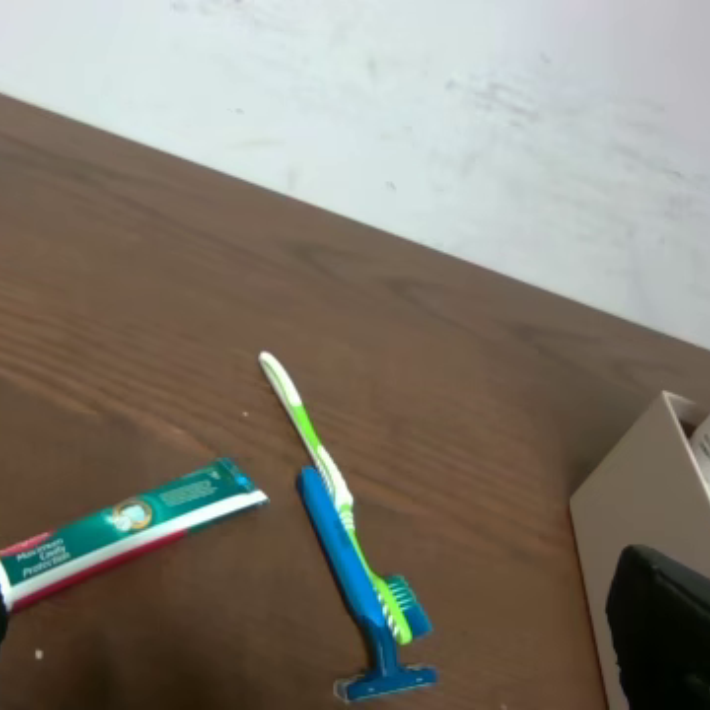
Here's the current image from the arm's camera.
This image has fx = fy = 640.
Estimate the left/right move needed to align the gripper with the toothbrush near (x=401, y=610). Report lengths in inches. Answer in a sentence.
The sideways correction needed to align the end effector with the toothbrush near (x=401, y=610) is 1.9 in right.

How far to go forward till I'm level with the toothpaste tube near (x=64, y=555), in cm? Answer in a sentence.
Projected onto the approach axis, the distance from the fingertips to the toothpaste tube near (x=64, y=555) comes to 10.9 cm.

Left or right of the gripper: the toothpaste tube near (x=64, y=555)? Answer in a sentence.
To line up with the toothpaste tube near (x=64, y=555), the gripper must shift left.

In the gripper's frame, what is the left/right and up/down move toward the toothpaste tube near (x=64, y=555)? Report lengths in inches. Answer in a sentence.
To line the gripper up with the toothpaste tube near (x=64, y=555) in its own frame, it should move 3.3 in left and 3.8 in down.

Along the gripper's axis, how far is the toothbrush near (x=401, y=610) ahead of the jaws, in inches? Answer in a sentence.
The remaining forward travel before the fingers are even with the toothbrush near (x=401, y=610) is 5.0 in.

